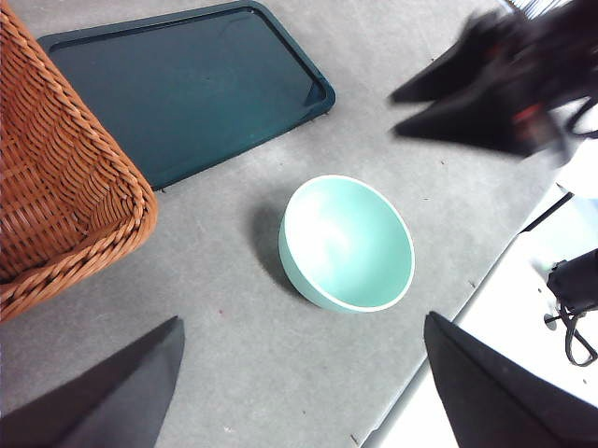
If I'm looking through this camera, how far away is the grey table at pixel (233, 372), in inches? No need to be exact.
12 inches.
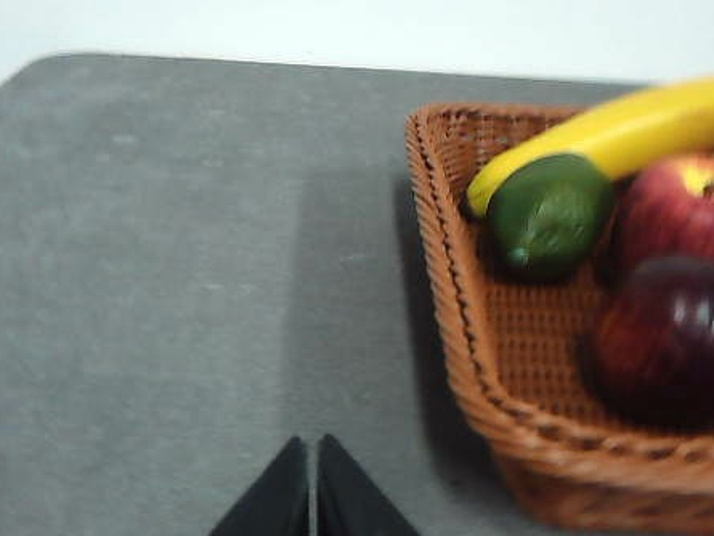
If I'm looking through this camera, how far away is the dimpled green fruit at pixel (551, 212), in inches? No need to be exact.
14 inches.
